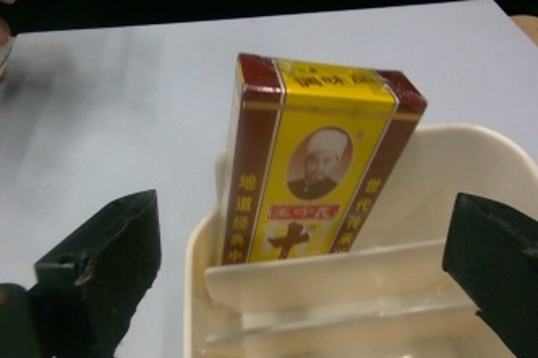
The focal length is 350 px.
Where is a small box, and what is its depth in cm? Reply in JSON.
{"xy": [326, 117], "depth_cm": 10.6}
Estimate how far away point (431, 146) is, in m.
0.15
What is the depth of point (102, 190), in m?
0.24
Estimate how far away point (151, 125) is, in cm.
27.7
